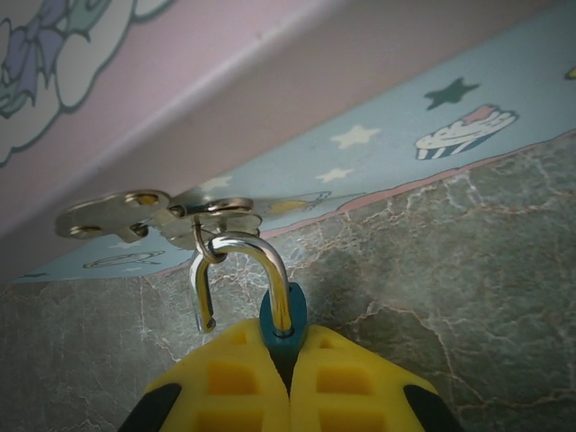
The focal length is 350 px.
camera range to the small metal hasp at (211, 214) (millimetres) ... 69
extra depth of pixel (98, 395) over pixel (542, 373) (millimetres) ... 90
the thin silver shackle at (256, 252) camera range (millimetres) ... 74
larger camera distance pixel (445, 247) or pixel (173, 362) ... pixel (173, 362)
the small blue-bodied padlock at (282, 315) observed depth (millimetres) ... 80
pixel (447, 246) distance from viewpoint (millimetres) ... 87
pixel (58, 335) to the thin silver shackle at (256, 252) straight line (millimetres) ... 177
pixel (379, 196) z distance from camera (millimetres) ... 94
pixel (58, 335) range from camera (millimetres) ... 190
